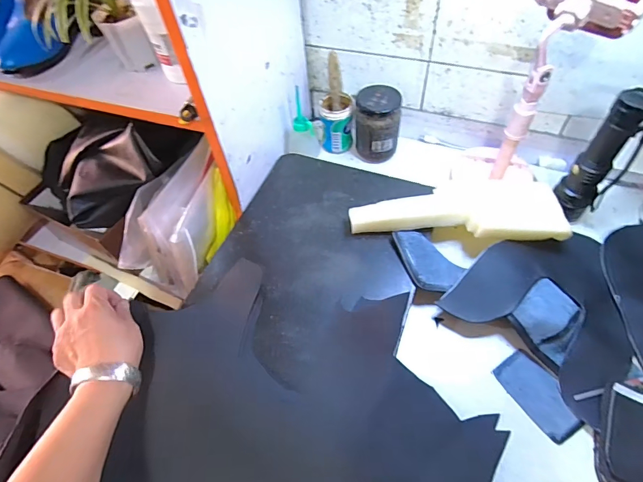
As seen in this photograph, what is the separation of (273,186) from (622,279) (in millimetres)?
459

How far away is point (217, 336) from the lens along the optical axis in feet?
1.401

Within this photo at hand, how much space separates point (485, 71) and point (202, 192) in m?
0.417

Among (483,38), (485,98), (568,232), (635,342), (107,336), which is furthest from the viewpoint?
(485,98)

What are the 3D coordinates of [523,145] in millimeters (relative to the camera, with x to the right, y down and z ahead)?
(311, -148, 598)

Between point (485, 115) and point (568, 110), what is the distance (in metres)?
0.106

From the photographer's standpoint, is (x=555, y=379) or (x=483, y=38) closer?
(x=555, y=379)

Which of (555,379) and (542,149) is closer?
(555,379)

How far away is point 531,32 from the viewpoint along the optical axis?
1.549 ft

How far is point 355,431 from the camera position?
36.9 cm

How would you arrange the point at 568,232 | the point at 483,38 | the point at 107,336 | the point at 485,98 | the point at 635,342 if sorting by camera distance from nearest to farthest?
1. the point at 107,336
2. the point at 635,342
3. the point at 568,232
4. the point at 483,38
5. the point at 485,98

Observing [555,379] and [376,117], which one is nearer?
[555,379]

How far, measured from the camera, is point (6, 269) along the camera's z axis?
33.12 inches

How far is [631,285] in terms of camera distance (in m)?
0.453

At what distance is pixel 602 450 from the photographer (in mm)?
362

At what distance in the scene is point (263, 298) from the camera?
0.462m

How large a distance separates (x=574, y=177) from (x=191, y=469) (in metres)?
0.536

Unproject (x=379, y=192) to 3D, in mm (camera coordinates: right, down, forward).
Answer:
(81, -68, 544)

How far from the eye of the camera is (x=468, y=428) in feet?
1.263

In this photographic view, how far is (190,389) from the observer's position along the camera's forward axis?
402 mm

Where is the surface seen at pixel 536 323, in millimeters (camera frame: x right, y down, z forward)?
(234, 90, 421)

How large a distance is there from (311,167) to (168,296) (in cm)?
33.8

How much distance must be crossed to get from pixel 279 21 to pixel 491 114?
1.081 feet
